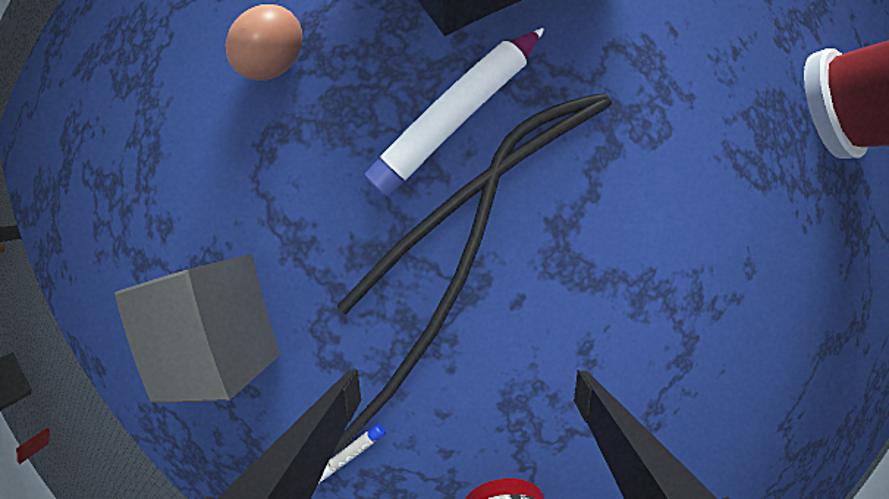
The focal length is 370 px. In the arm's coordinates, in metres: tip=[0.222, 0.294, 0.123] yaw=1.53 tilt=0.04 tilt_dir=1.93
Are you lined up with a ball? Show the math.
Ball: pixel (264, 41)
Where the gripper would land: (463, 340)
Error right in the picture ≈ -0.089 m
Error up in the picture ≈ 0.143 m
Picture right, in the arm's axes = (cos(yaw), sin(yaw)) = (cos(1.53), sin(1.53)) = (0.041, 0.999)
Picture up, in the arm's axes = (-sin(yaw), cos(yaw)) = (-0.999, 0.041)
Move = error right × picture right + error up × picture up = -0.089 × (0.041, 0.999) + 0.143 × (-0.999, 0.041) = (-0.147, -0.083) m
Target = tip + move = (0.222, 0.294) + (-0.147, -0.083) = (0.075, 0.211) m
Length of the move = √((-0.147)² + (-0.083)²) = 0.169 m
Lined up (within 0.02 m)? 0.169 ≥ 0.02, so no
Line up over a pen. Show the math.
Pen: pixel (354, 449)
Where the gripper would land: (463, 340)
Error right in the picture ≈ -0.062 m
Error up in the picture ≈ -0.067 m
Picture right, in the arm's axes = (cos(yaw), sin(yaw)) = (cos(1.53), sin(1.53)) = (0.041, 0.999)
Picture up, in the arm's axes = (-sin(yaw), cos(yaw)) = (-0.999, 0.041)
Move = error right × picture right + error up × picture up = -0.062 × (0.041, 0.999) + (-0.067) × (-0.999, 0.041) = (0.064, -0.065) m
Target = tip + move = (0.222, 0.294) + (0.064, -0.065) = (0.286, 0.229) m
Length of the move = √(0.064² + (-0.065)²) = 0.091 m
Lined up before moving (within 0.02 m)? 0.091 ≥ 0.02, so no
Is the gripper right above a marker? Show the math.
Marker: pixel (449, 113)
Where the gripper would land: (463, 340)
Error right in the picture ≈ -0.006 m
Error up in the picture ≈ 0.108 m
Picture right, in the arm's axes = (cos(yaw), sin(yaw)) = (cos(1.53), sin(1.53)) = (0.041, 0.999)
Picture up, in the arm's axes = (-sin(yaw), cos(yaw)) = (-0.999, 0.041)
Move = error right × picture right + error up × picture up = -0.006 × (0.041, 0.999) + 0.108 × (-0.999, 0.041) = (-0.108, -0.002) m
Target = tip + move = (0.222, 0.294) + (-0.108, -0.002) = (0.114, 0.292) m
Length of the move = √((-0.108)² + (-0.002)²) = 0.108 m
Lined up (within 0.02 m)? 0.108 ≥ 0.02, so no
